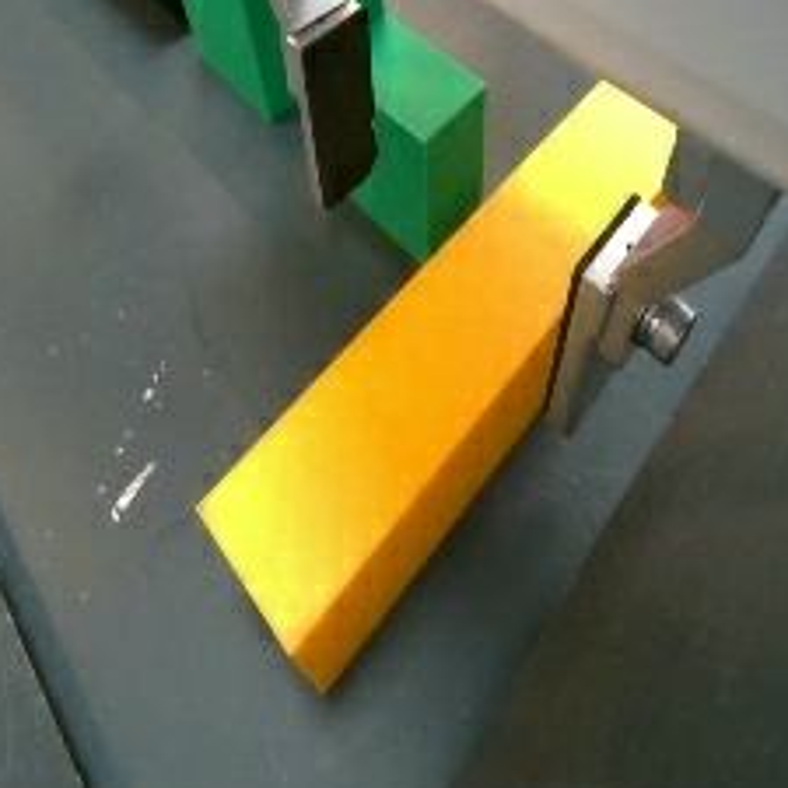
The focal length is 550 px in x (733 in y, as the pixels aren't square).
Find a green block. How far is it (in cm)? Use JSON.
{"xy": [425, 180], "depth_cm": 18.0}
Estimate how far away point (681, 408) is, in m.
0.17
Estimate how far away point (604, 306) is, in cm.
10.9
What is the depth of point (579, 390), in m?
0.13
